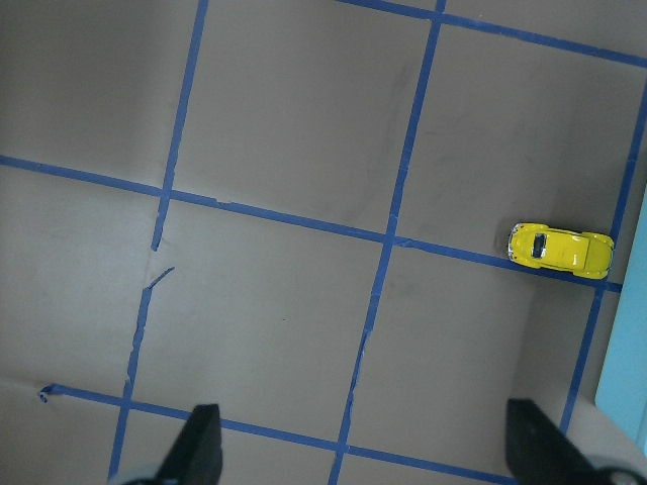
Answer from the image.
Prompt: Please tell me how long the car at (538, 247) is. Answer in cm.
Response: roughly 10.5 cm

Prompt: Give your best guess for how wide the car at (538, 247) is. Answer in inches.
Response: roughly 1.6 in

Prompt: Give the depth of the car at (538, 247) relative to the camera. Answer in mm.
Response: roughly 481 mm

